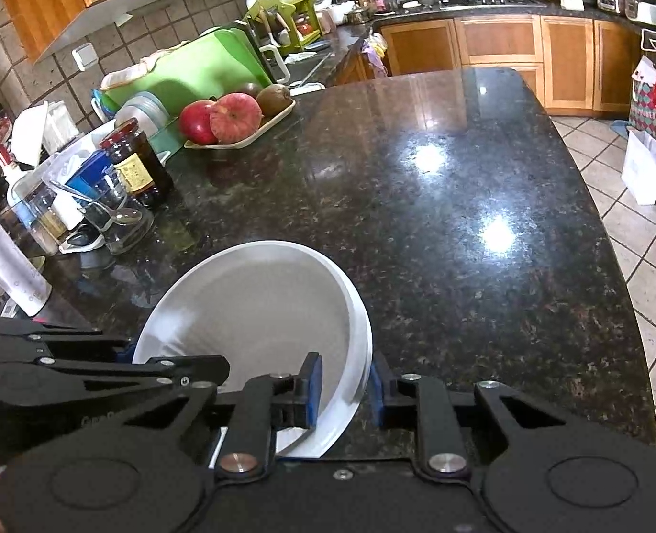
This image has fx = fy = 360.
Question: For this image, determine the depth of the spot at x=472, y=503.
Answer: roughly 4.4 cm

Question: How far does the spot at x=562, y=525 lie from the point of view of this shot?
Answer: roughly 3.3 cm

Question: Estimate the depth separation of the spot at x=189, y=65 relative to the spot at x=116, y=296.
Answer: roughly 23.0 cm

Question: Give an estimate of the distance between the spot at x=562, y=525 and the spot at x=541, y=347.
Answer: roughly 17.1 cm

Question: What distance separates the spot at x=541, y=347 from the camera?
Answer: roughly 17.8 cm

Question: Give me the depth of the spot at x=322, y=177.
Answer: roughly 37.4 cm

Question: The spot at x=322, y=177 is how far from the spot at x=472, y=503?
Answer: roughly 35.6 cm

